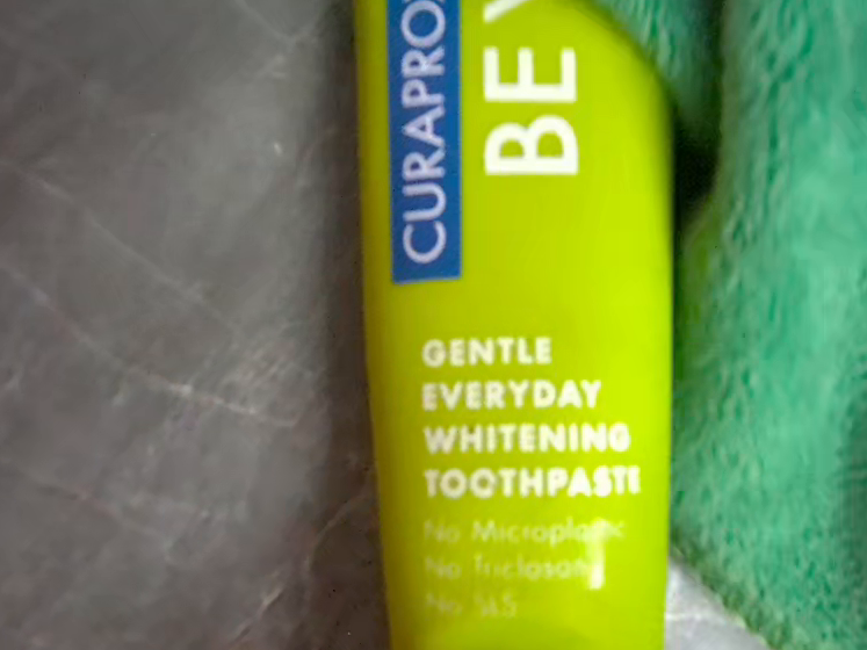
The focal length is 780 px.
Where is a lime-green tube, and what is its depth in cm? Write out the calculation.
Location: (517, 193)
Edge pixels: (370, 385), (669, 374)
Apparent size = √((669 − 370)² + (385 − 374)²) = 299 px
Real size ≈ 3.2 cm
Depth = focal length × real size / apparent size = 780 × 3.2 / 299 = 8.3 cm
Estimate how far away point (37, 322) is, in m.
0.090
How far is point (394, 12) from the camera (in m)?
0.082
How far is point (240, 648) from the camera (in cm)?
9.6
